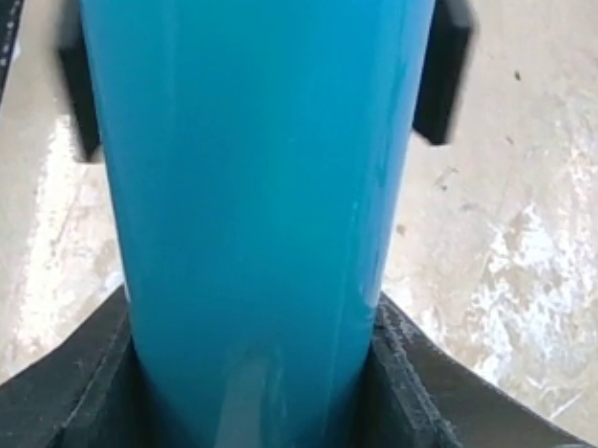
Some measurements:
<question>How far is point (x=447, y=205) from me, looking through this camera, in mm?</question>
<answer>406 mm</answer>
<question>Camera-to-light blue microphone at (x=257, y=73) range, in mm?</question>
<answer>70 mm</answer>
<question>i need the depth for point (x=115, y=437)
Give it in mm.</question>
<answer>96 mm</answer>
